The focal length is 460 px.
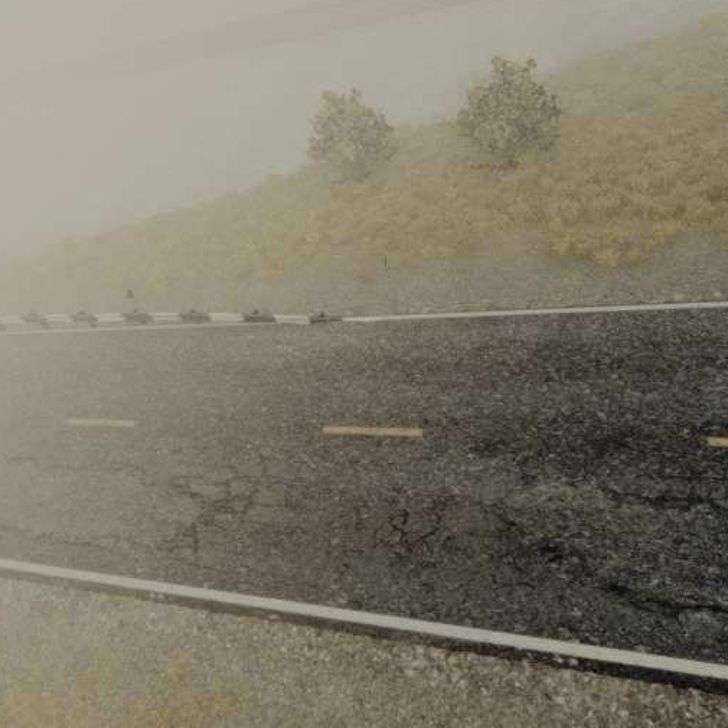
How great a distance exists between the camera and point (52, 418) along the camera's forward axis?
493 inches

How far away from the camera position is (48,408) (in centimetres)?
1284

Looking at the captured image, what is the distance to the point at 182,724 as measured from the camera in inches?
297

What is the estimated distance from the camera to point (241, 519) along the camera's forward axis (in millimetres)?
9446

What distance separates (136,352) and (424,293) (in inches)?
344

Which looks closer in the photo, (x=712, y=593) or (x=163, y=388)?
(x=712, y=593)

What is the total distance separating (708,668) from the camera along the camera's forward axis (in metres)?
6.58

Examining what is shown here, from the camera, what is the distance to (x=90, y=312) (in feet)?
52.7

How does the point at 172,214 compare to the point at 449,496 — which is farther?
the point at 172,214

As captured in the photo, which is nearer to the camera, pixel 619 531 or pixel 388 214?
pixel 619 531

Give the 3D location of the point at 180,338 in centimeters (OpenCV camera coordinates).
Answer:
(-552, -77, 1375)

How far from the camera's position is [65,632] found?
8.93 m

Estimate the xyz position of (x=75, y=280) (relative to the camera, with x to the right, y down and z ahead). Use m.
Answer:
(-11.25, -3.24, 17.73)

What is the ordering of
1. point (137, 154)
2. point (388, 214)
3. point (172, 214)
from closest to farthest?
point (388, 214)
point (172, 214)
point (137, 154)

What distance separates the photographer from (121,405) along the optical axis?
40.3 feet

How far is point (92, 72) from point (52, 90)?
4.58 meters

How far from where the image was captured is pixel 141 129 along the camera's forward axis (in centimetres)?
2946

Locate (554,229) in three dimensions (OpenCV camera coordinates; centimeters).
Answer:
(532, -375, 1316)

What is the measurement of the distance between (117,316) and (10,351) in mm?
4509

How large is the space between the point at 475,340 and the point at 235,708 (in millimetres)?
8740

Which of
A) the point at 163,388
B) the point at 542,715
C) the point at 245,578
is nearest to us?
the point at 542,715
